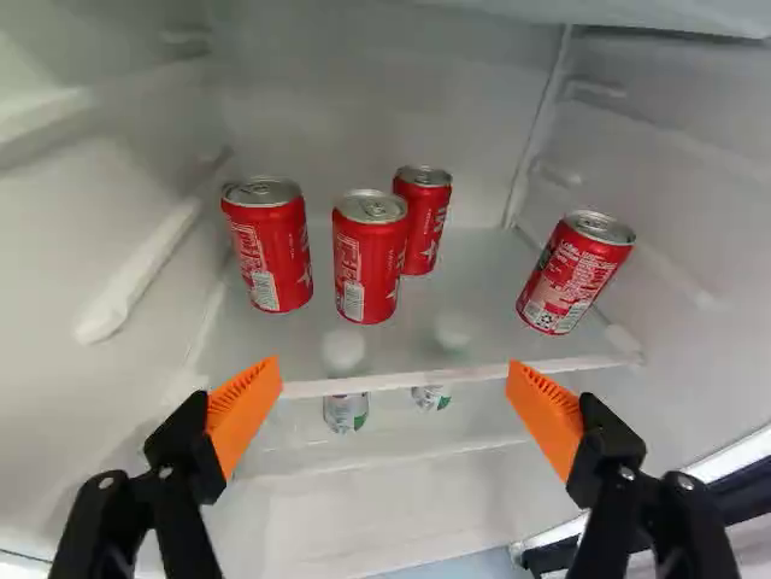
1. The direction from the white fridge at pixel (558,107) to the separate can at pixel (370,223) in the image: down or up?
down
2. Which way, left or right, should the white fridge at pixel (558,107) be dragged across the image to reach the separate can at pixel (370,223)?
left
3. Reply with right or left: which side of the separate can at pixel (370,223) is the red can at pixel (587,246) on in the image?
right
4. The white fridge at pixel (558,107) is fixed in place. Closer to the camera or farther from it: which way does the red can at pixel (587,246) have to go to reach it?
farther
